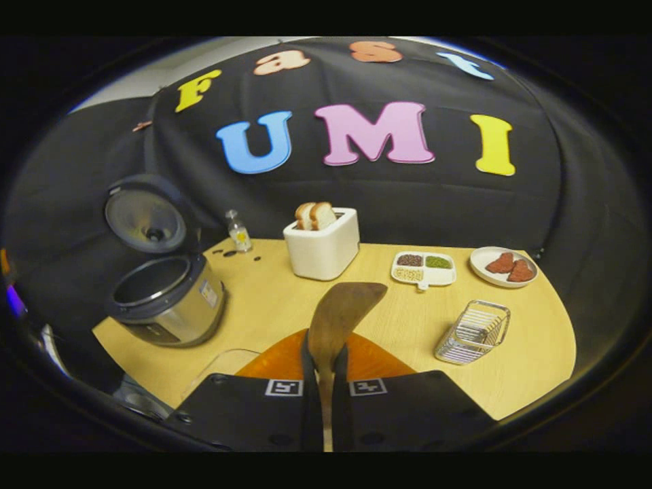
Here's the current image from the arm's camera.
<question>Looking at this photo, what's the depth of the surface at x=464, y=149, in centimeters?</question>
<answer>about 45.7 centimeters</answer>
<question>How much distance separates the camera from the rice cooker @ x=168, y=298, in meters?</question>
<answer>about 0.240 meters</answer>
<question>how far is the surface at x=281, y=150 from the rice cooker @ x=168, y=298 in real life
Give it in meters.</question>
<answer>about 0.645 meters</answer>
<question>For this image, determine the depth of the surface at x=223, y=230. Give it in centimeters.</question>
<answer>about 92.6 centimeters</answer>
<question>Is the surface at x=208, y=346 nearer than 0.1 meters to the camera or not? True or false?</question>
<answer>false</answer>
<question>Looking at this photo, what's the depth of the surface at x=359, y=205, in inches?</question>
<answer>about 27.1 inches</answer>
